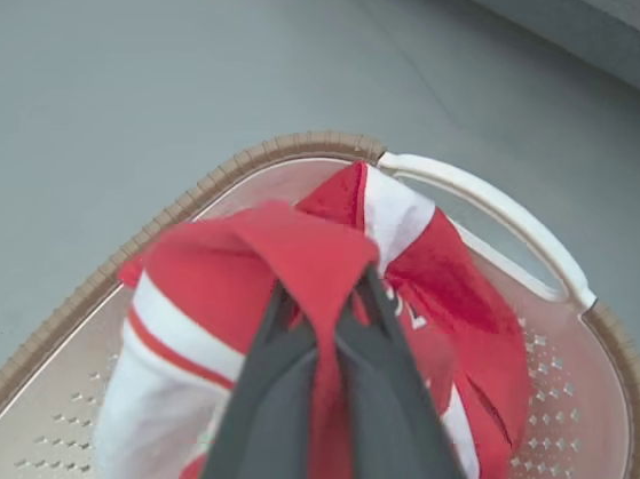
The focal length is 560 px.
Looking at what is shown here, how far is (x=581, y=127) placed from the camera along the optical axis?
442 mm

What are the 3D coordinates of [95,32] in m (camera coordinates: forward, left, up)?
(0.498, 0.200, 0.186)

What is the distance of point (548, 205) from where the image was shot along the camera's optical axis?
42.3cm

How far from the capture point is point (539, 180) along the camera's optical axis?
43.0 cm

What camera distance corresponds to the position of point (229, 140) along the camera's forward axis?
45.4cm

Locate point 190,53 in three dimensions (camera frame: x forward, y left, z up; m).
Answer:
(0.486, 0.112, 0.164)

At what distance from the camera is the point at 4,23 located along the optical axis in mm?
505

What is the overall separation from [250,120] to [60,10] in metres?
0.22

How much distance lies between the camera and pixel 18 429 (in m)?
0.26

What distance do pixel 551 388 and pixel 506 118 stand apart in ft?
0.82

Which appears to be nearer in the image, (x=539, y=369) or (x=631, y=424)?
(x=631, y=424)

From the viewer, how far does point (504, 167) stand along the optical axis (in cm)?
43.6

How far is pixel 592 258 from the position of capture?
0.41 meters

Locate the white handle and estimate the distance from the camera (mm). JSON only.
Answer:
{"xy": [494, 206], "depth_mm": 235}

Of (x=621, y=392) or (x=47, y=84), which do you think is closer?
(x=621, y=392)

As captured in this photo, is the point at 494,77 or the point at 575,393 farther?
the point at 494,77

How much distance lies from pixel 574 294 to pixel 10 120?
45.3cm

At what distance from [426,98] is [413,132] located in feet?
0.11
